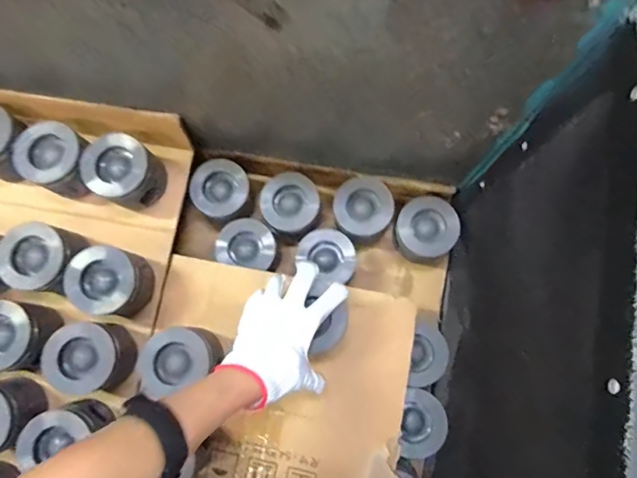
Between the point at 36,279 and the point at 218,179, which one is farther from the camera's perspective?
the point at 218,179

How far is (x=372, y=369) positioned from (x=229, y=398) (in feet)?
0.858

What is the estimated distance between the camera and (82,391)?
1.811 ft

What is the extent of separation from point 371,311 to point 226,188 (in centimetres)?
29.2

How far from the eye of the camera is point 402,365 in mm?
604

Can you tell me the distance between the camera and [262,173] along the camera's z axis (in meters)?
0.730

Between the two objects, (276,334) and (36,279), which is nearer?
(276,334)

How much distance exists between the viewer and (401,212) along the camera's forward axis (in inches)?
26.15

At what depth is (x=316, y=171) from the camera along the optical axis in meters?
0.717

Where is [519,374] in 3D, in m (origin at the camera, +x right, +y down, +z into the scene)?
(0.276, 0.185, 0.611)

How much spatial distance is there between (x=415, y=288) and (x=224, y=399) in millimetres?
396

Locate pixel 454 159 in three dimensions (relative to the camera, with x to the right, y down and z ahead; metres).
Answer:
(0.214, -0.124, 0.702)

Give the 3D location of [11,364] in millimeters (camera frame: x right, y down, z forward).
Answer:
(-390, 159, 566)

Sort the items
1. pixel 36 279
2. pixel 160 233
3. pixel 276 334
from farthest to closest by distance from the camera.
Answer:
pixel 160 233
pixel 36 279
pixel 276 334

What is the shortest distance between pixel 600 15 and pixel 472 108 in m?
0.161

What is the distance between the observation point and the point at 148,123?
2.048 ft

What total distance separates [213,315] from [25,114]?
39.7 cm

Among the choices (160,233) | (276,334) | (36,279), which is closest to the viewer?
(276,334)

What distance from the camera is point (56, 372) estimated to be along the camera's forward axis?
0.553 metres

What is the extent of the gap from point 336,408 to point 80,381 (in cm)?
32.9

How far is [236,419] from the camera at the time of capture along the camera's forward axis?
617mm

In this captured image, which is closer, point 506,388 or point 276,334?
point 276,334

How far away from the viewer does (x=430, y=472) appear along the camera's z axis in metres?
0.662
